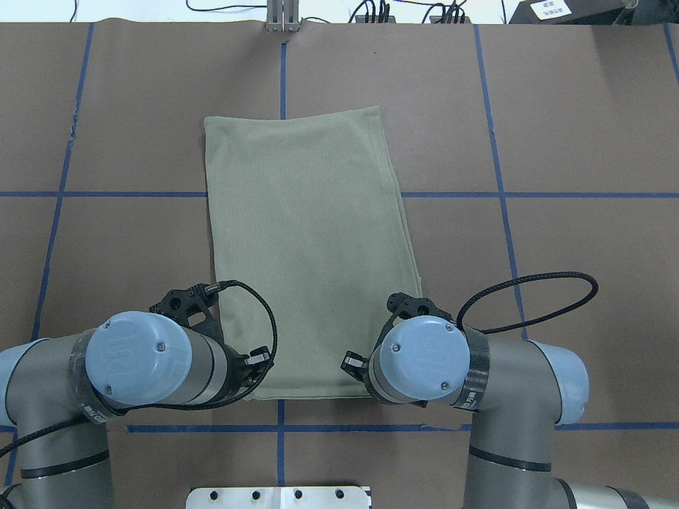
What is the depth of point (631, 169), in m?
0.93
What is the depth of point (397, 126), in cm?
93.9
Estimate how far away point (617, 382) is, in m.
0.79
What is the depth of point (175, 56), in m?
1.01
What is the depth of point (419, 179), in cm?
90.6
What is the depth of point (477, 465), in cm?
47.4
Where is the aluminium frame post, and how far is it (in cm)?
(282, 15), 99.1 cm
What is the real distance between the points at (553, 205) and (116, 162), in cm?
80.5
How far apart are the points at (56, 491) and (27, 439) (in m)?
0.05
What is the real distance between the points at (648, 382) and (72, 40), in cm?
123.2
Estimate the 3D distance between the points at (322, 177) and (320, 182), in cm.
1.0
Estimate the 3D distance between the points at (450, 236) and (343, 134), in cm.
27.7
